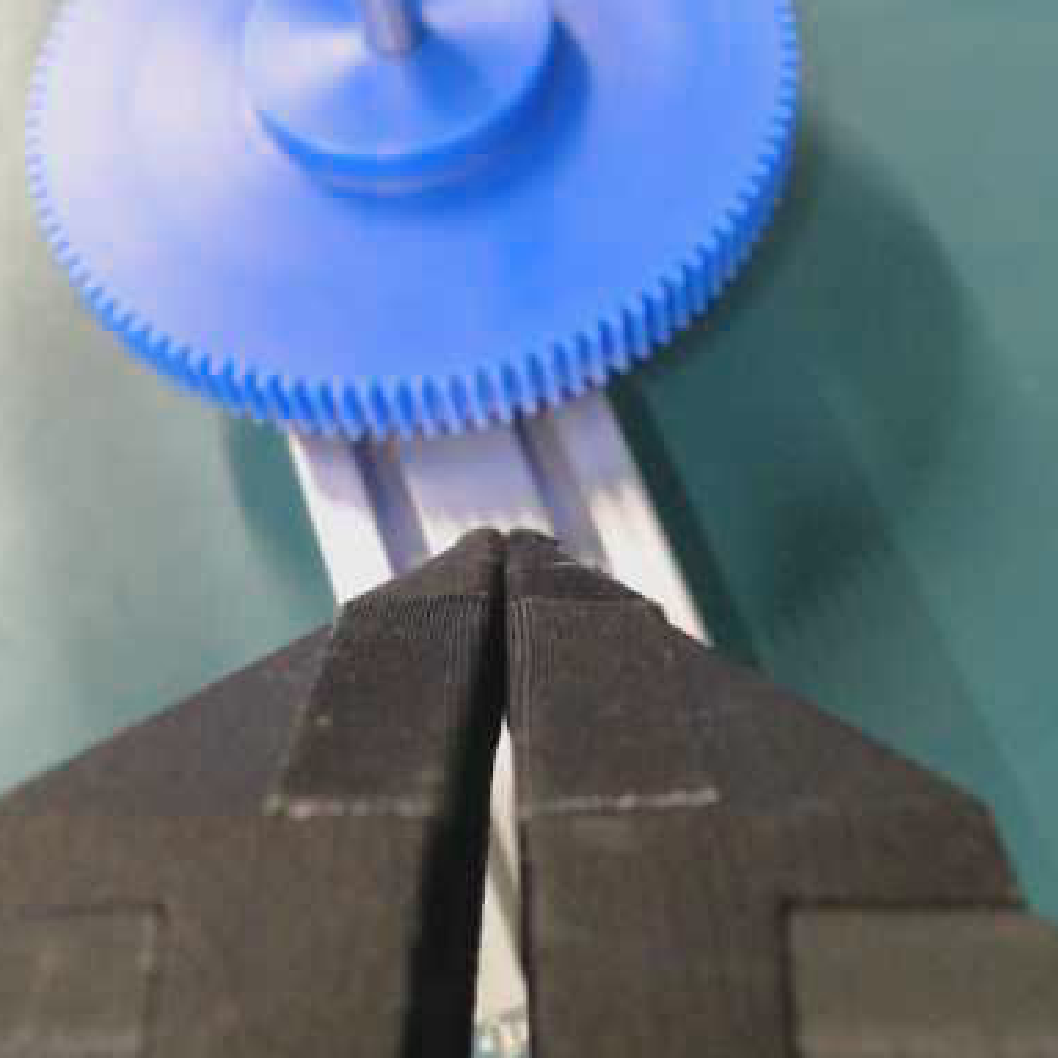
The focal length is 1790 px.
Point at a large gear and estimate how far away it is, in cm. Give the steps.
Location: (348, 238)
Edges: (28, 141), (792, 141)
Size in pixels = 792 − 28 = 764 px
Real size ≈ 14.5 cm
Distance = focal length × real size ÷ size in pixels = 1790 × 14.5 ÷ 764 = 34.0 cm
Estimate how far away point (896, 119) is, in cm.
38.4
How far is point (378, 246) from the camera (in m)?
0.320
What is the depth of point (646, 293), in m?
0.307
